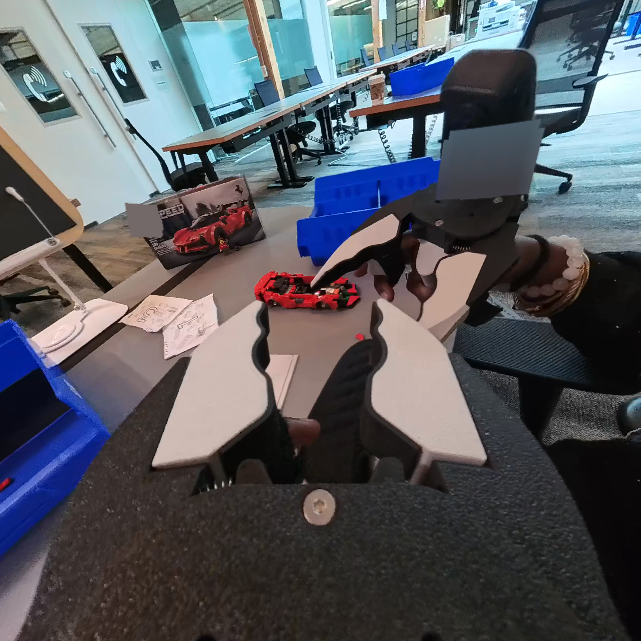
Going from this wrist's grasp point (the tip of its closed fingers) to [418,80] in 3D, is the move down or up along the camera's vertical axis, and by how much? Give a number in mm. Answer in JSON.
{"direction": "up", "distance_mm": 1286}

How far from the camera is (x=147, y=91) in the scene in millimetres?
4001

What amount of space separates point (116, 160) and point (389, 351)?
210.58 inches

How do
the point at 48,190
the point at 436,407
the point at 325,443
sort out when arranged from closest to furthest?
1. the point at 436,407
2. the point at 325,443
3. the point at 48,190

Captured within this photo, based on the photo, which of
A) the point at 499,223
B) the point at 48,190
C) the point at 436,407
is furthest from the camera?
the point at 48,190

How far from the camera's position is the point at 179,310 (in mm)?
505

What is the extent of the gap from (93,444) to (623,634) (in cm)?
38.6

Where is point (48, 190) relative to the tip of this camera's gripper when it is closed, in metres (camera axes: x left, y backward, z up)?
(0.476, -0.327, 0.219)

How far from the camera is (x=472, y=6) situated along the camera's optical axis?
184.80 inches

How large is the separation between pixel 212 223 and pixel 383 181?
1.302 feet

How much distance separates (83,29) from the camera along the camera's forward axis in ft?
10.913

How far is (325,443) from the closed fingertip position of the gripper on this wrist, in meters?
0.169

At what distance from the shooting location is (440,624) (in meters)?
0.038

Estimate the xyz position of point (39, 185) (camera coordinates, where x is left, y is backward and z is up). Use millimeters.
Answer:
(482, -462, 232)

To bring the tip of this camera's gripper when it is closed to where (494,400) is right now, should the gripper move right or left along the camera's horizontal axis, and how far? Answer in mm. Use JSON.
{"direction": "right", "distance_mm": 49}

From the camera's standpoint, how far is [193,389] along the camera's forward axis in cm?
7.9

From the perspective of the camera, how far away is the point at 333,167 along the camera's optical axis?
3484mm

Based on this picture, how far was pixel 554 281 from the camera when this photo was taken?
0.748 ft

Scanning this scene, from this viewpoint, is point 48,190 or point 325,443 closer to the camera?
point 325,443

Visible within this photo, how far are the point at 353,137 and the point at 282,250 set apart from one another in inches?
191.73

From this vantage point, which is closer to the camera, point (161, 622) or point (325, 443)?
point (161, 622)

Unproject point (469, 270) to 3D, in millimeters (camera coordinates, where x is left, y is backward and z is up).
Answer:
(-101, -182, 34)

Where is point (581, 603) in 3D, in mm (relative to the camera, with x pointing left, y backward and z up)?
(-40, -42, -44)

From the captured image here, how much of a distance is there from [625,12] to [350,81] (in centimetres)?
442.1

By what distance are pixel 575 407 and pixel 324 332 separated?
1.038 m

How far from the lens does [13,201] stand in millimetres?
435
